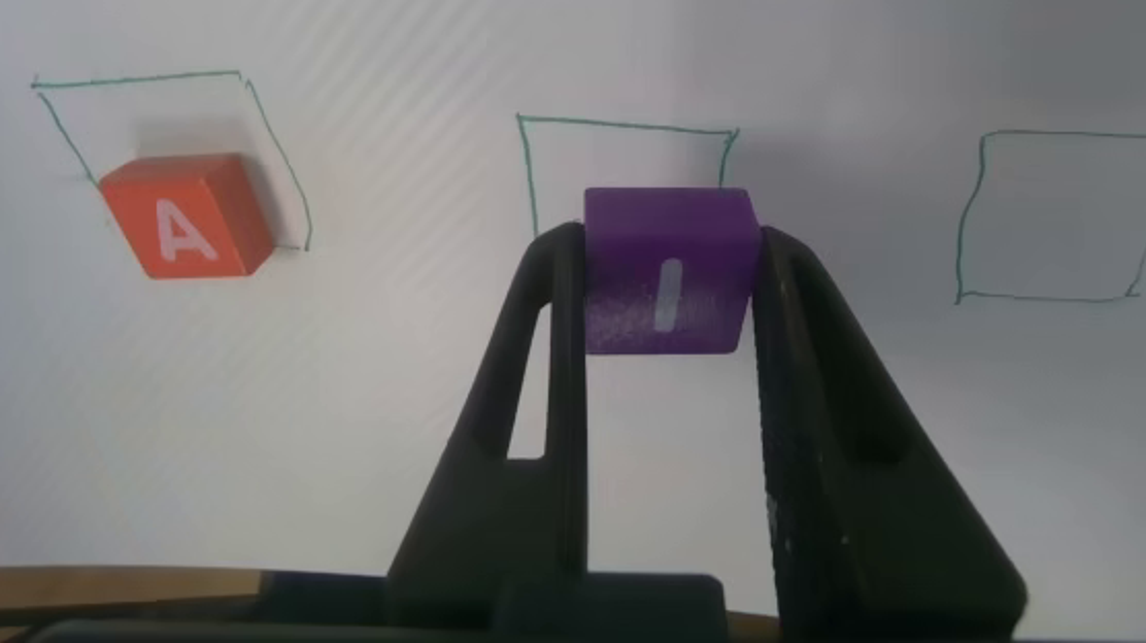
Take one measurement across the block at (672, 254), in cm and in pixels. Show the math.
True span ≈ 3.2 cm
Endpoints: (672, 188), (672, 353)
Span in pixels = 353 - 188 = 165 px
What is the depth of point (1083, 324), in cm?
18.5
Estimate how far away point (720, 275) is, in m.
0.12
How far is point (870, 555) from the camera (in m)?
0.07
